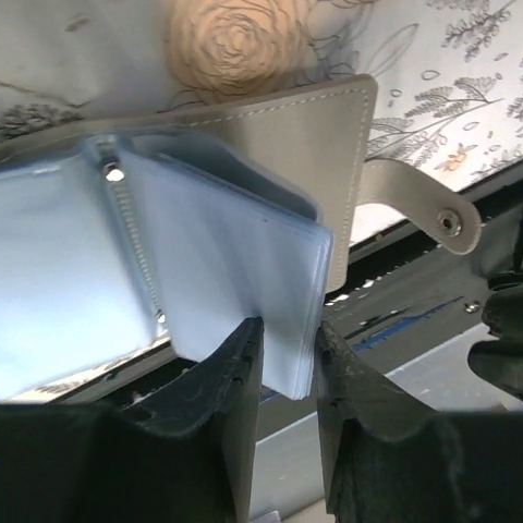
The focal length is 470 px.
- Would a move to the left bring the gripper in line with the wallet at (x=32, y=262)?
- yes
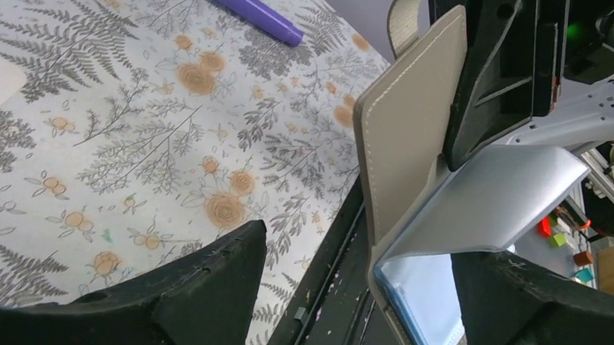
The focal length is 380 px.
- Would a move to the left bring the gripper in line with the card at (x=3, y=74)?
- yes
